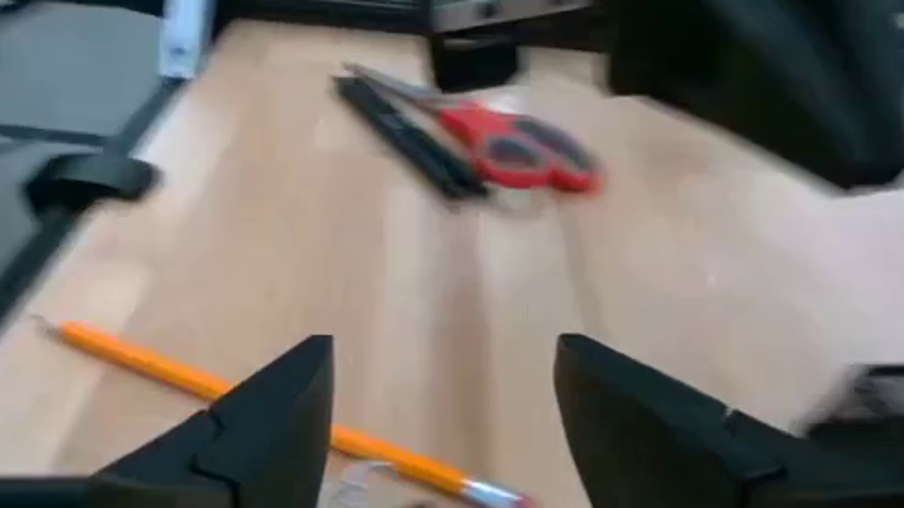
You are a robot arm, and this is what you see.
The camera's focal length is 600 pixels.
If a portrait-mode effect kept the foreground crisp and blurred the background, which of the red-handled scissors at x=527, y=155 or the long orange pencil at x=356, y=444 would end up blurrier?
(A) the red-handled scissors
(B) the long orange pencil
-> (A) the red-handled scissors
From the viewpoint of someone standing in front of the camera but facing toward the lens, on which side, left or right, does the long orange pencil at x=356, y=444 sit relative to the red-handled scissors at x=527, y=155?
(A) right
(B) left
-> (A) right
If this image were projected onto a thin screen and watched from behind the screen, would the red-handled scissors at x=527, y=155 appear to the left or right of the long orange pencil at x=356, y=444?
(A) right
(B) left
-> (B) left
